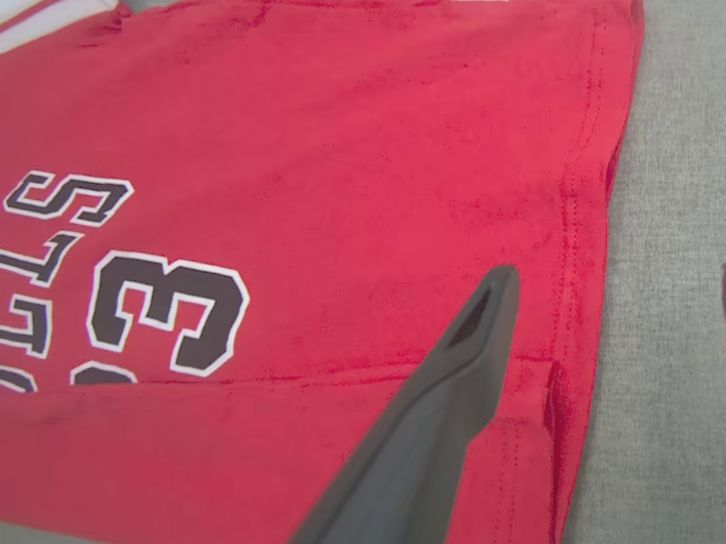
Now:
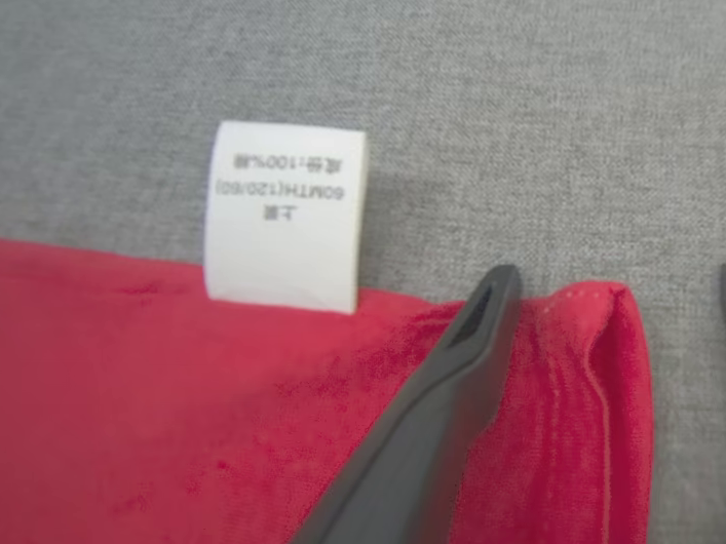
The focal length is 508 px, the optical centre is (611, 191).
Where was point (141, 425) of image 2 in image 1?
[431, 53]
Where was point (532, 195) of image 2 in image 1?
out of view
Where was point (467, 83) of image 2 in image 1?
out of view
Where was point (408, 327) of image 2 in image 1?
[535, 11]
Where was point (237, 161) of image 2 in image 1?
out of view
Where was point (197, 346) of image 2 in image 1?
[448, 24]
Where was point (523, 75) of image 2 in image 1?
out of view
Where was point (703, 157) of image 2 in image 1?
out of view
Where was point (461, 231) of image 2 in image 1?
out of view
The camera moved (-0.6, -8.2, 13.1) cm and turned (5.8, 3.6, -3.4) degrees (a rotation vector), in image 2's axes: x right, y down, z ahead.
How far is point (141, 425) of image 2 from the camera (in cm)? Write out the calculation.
Same point in image 1: (431, 53)
Lens distortion: too large to triangulate
Depth ≈ 8.4 cm
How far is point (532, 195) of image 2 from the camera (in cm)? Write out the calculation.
Same point in image 1: out of view, so can't triangulate
Depth ≈ 10.6 cm
